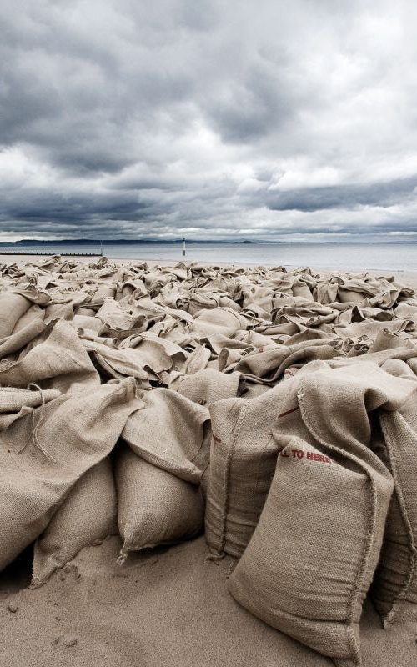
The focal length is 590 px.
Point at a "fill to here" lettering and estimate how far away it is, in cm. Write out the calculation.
Pixel: (305, 455)
Endpoints: (279, 452), (331, 459)
Span in pixels = sqrt((331 - 279)^2 + (459 - 452)^2) = 52 px
Actual span ≈ 11.6 cm
Distance from the camera = focal length * actual span / span in pixels = 590 * 11.6 / 52 = 131.6 cm
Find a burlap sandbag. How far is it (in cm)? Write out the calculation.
Pixel: (242, 464)
Endpoints: (218, 554), (280, 383)
Span in pixels = sqrt((280 - 218)^2 + (554 - 383)^2) = 182 px
Actual span ≈ 46.4 cm
Distance from the camera = focal length * actual span / span in pixels = 590 * 46.4 / 182 = 150.4 cm
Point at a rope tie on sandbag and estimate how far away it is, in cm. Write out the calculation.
Pixel: (37, 426)
Endpoints: (37, 384), (48, 460)
Span in pixels = sqrt((48 - 37)^2 + (460 - 384)^2) = 77 px
Actual span ≈ 21.7 cm
Distance from the camera = focal length * actual span / span in pixels = 590 * 21.7 / 77 = 166.3 cm
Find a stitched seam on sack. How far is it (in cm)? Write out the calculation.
Pixel: (228, 474)
Endpoints: (219, 551), (246, 401)
Span in pixels = sqrt((246 - 219)^2 + (551 - 401)^2) = 152 px
Actual span ≈ 39.6 cm
Distance from the camera = focal length * actual span / span in pixels = 590 * 39.6 / 152 = 153.7 cm
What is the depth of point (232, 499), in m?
1.50
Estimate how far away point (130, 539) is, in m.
1.46
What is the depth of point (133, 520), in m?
1.48
